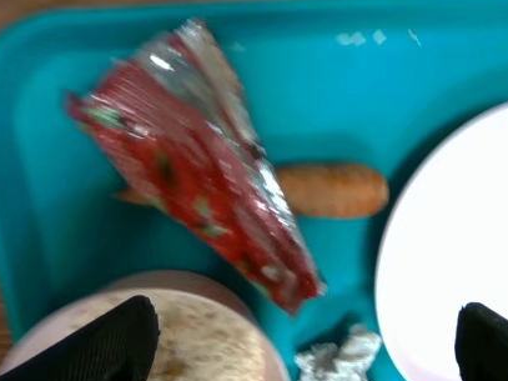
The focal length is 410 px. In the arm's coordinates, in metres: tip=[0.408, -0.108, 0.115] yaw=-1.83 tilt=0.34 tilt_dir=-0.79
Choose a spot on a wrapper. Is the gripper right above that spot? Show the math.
Wrapper: at (161, 115)
Where the gripper would land: (274, 227)
Offset right in the picture ≈ -0.044 m
Offset up in the picture ≈ 0.045 m
Picture right, in the arm's axes = (cos(yaw), sin(yaw)) = (cos(-1.83), sin(-1.83)) = (-0.256, -0.967)
Picture up, in the arm's axes = (-sin(yaw), cos(yaw)) = (0.967, -0.256)
Move = offset right * picture right + offset up * picture up = -0.044 * (-0.256, -0.967) + 0.045 * (0.967, -0.256) = (0.055, 0.031) m
New position = tip + move = (0.408, -0.108) + (0.055, 0.031) = (0.463, -0.077) m
Length of the move = sqrt(0.055^2 + 0.031^2) = 0.063 m
Lined up (within 0.02 m)? 0.063 >= 0.02, so no
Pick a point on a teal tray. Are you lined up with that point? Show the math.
Teal tray: at (363, 103)
Where the gripper would land: (274, 227)
Offset right in the picture ≈ 0.049 m
Offset up in the picture ≈ 0.051 m
Picture right, in the arm's axes = (cos(yaw), sin(yaw)) = (cos(-1.83), sin(-1.83)) = (-0.256, -0.967)
Picture up, in the arm's axes = (-sin(yaw), cos(yaw)) = (0.967, -0.256)
Move = offset right * picture right + offset up * picture up = 0.049 * (-0.256, -0.967) + 0.051 * (0.967, -0.256) = (0.037, -0.060) m
New position = tip + move = (0.408, -0.108) + (0.037, -0.060) = (0.445, -0.168) m
Length of the move = sqrt(0.037^2 + (-0.060)^2) = 0.070 m
Lined up (within 0.02 m)? 0.070 >= 0.02, so no
